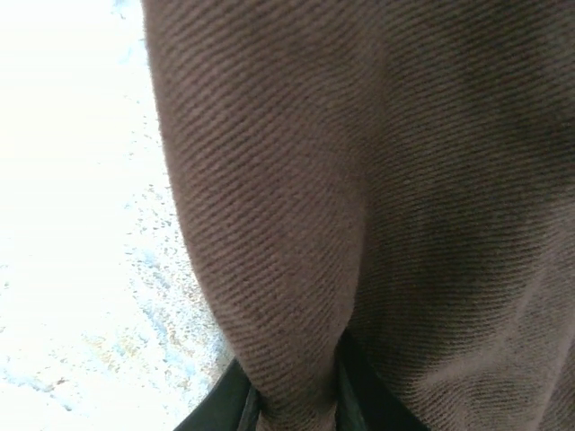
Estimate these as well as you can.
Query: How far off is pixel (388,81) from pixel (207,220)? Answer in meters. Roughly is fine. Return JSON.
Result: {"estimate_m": 0.05}
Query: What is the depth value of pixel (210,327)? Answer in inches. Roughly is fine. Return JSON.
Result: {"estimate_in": 4}
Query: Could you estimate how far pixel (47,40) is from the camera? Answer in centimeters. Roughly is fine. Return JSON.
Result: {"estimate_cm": 7}
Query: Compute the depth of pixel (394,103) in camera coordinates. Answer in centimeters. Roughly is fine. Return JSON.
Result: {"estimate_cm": 8}
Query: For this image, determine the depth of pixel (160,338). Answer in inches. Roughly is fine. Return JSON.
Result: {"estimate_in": 4}
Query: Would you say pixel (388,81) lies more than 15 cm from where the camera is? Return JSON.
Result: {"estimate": false}
